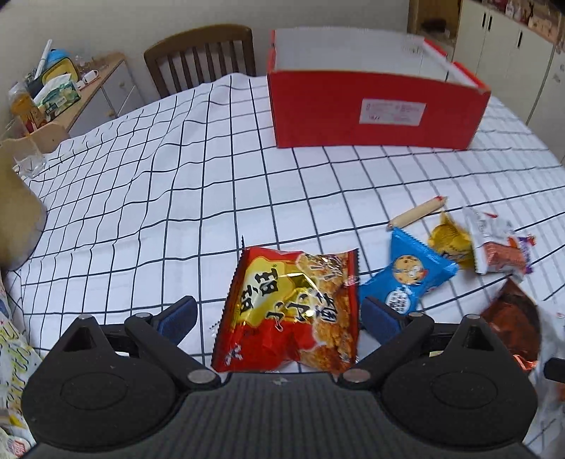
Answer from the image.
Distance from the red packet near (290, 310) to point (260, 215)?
My estimate is 5.0 inches.

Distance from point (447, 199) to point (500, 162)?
My estimate is 6.5 inches.

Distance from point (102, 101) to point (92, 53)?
My estimate is 16.0 inches.

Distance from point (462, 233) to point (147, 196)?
My estimate is 13.7 inches.

